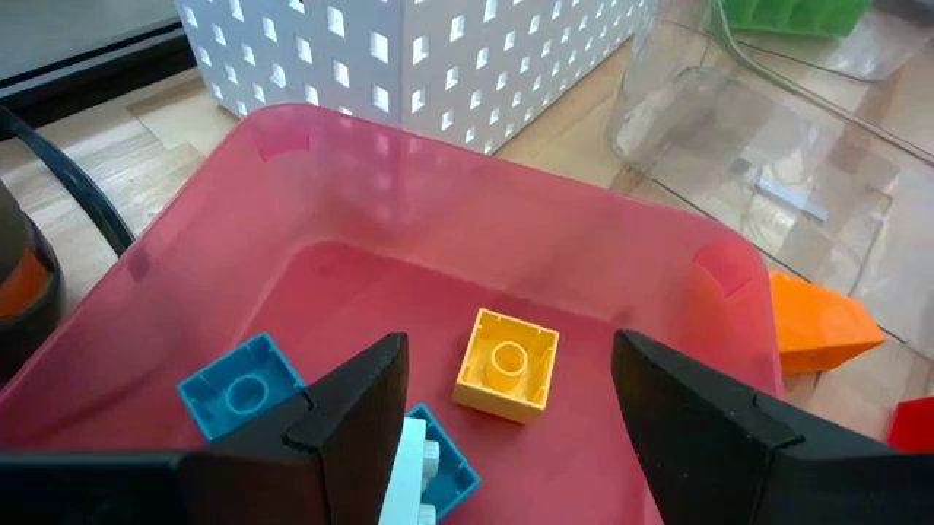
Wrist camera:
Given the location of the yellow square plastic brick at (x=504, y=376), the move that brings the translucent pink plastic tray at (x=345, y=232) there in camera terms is 7 cm to the right, 5 cm down and 5 cm back.
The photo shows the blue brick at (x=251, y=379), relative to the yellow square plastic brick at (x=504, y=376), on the left.
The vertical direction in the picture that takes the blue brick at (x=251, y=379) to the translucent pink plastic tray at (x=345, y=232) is up.
